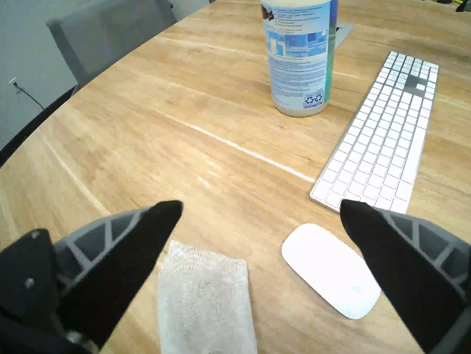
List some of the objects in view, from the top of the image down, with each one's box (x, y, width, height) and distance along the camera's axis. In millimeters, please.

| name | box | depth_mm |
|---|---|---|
| white computer keyboard | [310, 52, 129, 161] | 321 |
| white computer mouse | [281, 223, 100, 96] | 224 |

